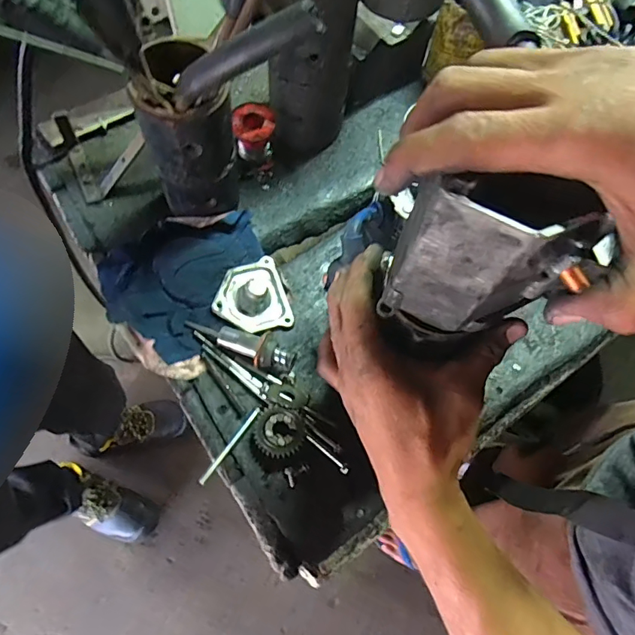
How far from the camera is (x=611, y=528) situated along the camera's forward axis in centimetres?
37.9

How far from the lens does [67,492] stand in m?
1.025

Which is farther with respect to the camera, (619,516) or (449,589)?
(619,516)

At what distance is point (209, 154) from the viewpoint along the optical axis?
0.414m

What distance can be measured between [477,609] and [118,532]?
1076 mm

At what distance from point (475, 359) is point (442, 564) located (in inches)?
4.79

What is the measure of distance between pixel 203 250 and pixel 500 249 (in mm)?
360

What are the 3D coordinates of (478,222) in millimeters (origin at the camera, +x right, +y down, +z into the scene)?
(68, -40, 198)

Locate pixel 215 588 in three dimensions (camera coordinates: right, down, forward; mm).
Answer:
(-242, 641, 1116)

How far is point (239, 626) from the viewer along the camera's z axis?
1.089 metres

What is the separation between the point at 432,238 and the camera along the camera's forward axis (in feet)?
0.725

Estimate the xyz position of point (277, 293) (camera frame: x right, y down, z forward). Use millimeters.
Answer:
(-42, -25, 496)

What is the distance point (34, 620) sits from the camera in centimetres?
108.4

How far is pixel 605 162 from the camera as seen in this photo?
17.6 cm

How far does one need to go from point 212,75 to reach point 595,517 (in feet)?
1.454

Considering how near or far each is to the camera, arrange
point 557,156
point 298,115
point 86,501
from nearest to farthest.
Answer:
point 557,156
point 298,115
point 86,501

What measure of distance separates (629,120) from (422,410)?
0.177m

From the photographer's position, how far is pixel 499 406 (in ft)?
1.560

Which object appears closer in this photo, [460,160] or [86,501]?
[460,160]

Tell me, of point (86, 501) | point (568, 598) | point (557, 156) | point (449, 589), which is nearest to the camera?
point (557, 156)

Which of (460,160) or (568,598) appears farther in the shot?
(568,598)

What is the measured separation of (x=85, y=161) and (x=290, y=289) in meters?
0.279

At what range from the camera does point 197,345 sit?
473mm
